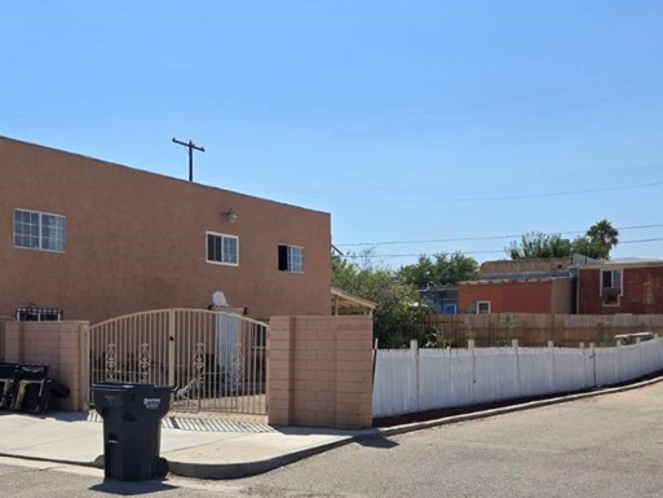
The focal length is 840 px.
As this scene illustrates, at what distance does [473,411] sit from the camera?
54.1ft

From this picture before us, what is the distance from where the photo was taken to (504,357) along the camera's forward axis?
18.9 m

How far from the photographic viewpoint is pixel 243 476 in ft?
33.4

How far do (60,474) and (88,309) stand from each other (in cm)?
1235

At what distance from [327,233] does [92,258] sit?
42.6 ft

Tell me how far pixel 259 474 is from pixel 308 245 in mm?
22432

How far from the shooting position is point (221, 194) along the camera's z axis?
2770 cm

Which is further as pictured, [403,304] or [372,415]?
[403,304]

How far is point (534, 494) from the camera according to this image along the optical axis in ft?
29.8

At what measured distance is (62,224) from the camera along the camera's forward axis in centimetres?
2138

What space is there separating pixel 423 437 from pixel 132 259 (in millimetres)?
12906

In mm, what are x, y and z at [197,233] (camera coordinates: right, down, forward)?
(-4267, -483, 26431)

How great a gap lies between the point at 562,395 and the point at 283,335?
33.8ft

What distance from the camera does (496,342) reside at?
3432cm

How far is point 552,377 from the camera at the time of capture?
21486 mm

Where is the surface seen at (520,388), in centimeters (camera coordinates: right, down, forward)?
(431, 324, 1959)

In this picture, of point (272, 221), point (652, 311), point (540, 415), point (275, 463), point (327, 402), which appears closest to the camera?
point (275, 463)

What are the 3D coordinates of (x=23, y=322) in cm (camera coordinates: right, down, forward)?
(-658, 155, 1731)

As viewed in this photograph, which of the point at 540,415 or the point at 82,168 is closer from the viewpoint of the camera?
the point at 540,415

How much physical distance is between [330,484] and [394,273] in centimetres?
3835

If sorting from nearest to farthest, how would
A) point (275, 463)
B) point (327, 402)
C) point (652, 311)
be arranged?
point (275, 463)
point (327, 402)
point (652, 311)

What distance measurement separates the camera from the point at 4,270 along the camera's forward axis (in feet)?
63.9

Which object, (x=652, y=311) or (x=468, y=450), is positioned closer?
(x=468, y=450)
